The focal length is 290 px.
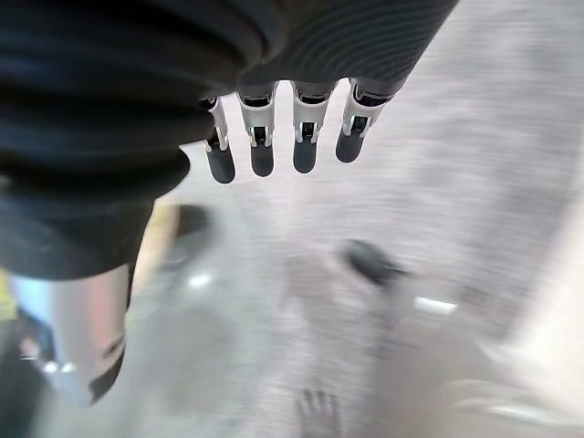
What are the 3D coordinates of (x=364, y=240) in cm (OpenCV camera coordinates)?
(19.1, 1.3, 64.2)

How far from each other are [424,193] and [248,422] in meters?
0.63

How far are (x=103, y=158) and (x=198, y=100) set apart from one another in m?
0.03

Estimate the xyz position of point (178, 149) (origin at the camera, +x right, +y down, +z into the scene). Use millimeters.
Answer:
(-22, -19, 63)

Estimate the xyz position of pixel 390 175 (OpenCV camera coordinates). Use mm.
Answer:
(251, -134, 651)

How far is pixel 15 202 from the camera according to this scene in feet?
0.13

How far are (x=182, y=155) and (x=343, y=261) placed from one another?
606mm

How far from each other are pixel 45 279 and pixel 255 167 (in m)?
0.15

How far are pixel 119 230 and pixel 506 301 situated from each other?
2.423ft

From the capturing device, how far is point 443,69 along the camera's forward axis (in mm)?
666

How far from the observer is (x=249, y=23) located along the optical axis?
5.5cm

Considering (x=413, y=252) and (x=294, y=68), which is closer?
(x=294, y=68)

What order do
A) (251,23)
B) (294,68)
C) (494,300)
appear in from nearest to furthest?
(251,23), (294,68), (494,300)

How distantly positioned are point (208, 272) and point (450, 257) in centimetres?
54.3

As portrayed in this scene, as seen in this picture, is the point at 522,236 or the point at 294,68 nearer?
the point at 294,68

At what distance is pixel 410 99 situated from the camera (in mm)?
666

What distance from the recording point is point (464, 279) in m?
0.60

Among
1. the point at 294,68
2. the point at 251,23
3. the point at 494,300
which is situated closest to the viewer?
the point at 251,23

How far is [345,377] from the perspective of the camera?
2.071 ft

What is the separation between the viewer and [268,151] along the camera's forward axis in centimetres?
17.5

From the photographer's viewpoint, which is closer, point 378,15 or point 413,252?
point 378,15

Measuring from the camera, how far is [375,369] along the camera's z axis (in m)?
0.62

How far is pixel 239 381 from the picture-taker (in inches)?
25.35
